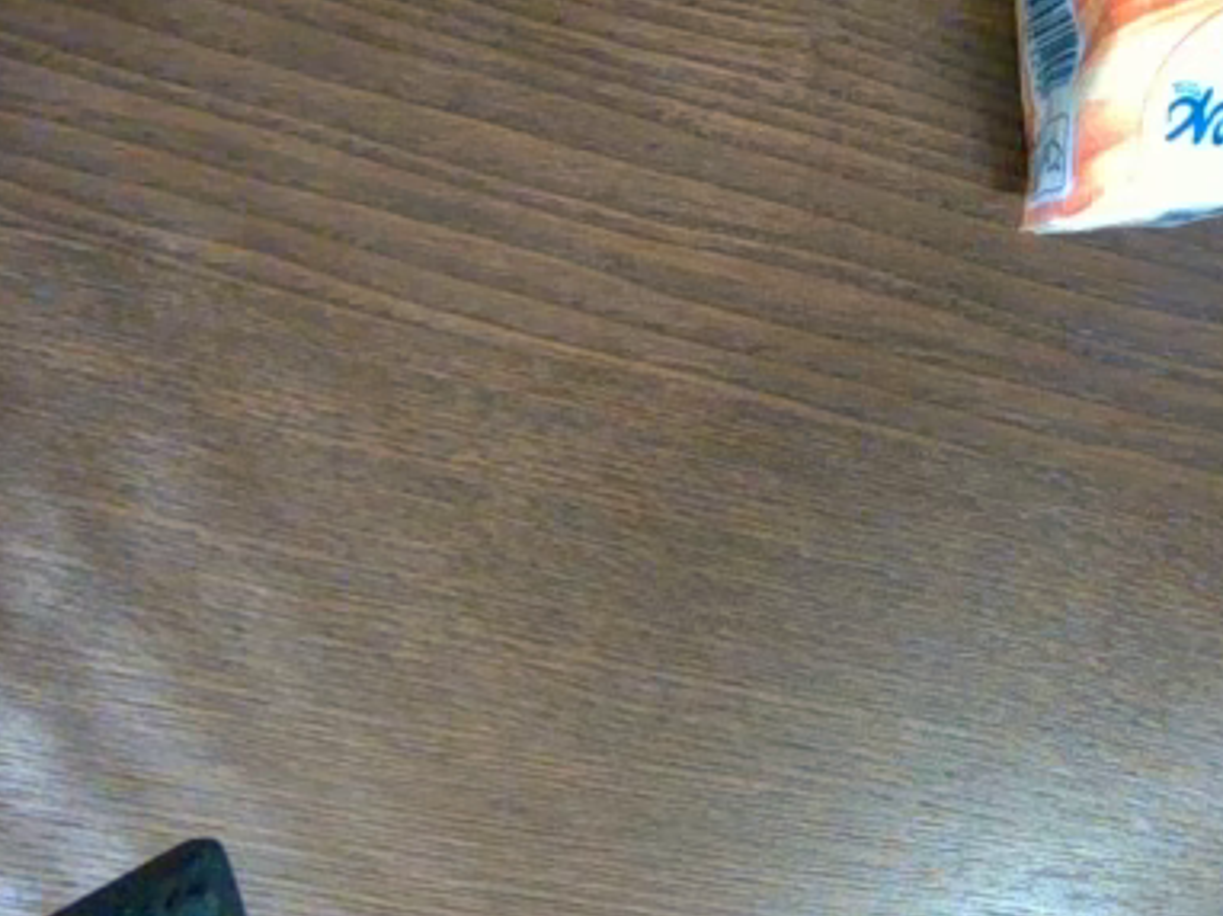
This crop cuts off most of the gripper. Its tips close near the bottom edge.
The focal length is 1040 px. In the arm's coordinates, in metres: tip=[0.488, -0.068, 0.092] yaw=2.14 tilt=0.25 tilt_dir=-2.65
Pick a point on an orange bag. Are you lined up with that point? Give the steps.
Orange bag: pixel (1218, 56)
Where the gripper would land: (745, 595)
Offset right in the picture ≈ 0.064 m
Offset up in the picture ≈ 0.086 m
Picture right, in the arm's axes = (cos(yaw), sin(yaw)) = (cos(2.14), sin(2.14)) = (-0.539, 0.842)
Picture up, in the arm's axes = (-sin(yaw), cos(yaw)) = (-0.842, -0.539)
Move = offset right * picture right + offset up * picture up = 0.064 * (-0.539, 0.842) + 0.086 * (-0.842, -0.539) = (-0.107, 0.008) m
Goal = tip + move = (0.488, -0.068) + (-0.107, 0.008) = (0.381, -0.060) m
Length of the move = sqrt((-0.107)^2 + 0.008^2) = 0.107 m
Lined up (within 0.02 m)? 0.107 >= 0.02, so no
